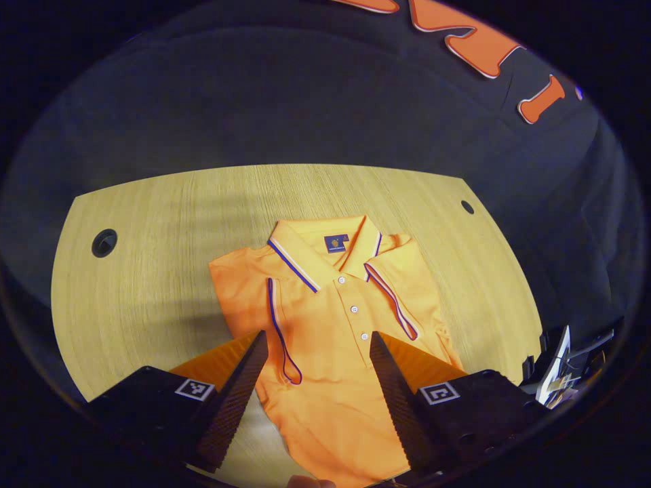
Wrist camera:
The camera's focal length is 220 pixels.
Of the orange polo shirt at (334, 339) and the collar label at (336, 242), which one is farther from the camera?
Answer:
The collar label.
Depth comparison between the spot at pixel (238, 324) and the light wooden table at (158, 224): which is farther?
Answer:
The light wooden table at (158, 224).
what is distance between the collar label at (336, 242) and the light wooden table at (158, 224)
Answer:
29.7 cm.
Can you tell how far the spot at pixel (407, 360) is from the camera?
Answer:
10.0 cm.
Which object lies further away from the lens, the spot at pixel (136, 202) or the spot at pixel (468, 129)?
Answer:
The spot at pixel (468, 129).
